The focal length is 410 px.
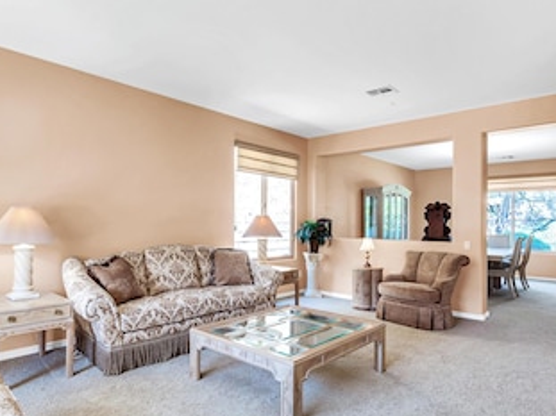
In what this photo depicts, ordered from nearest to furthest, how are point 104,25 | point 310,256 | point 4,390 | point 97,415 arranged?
point 4,390, point 97,415, point 104,25, point 310,256

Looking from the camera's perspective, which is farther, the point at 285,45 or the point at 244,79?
the point at 244,79

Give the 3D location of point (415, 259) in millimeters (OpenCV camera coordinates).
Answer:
(1762, 692, 5509)

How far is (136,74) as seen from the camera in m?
3.89

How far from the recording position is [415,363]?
3500mm

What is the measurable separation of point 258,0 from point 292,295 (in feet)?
15.4

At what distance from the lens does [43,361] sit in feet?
10.6

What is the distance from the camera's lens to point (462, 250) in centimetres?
526

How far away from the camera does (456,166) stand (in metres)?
5.33

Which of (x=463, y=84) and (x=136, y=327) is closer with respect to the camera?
(x=136, y=327)

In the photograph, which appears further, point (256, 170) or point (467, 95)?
point (256, 170)

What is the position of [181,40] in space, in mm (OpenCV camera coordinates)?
(-798, -1339, 3226)

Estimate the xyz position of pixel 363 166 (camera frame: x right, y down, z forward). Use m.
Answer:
(1.64, -0.81, 8.34)

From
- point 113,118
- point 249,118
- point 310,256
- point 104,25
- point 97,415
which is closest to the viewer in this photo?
point 97,415

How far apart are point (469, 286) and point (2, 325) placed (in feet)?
16.4

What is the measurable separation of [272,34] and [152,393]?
2.80 m

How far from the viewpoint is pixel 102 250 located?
3.91 m

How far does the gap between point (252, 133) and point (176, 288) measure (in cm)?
260

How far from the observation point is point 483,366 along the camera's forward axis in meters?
3.50

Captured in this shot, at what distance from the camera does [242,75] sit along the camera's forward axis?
4004mm

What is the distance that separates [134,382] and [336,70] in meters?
3.22

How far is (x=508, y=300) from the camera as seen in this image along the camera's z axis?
261 inches

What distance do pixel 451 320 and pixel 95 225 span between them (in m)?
4.00
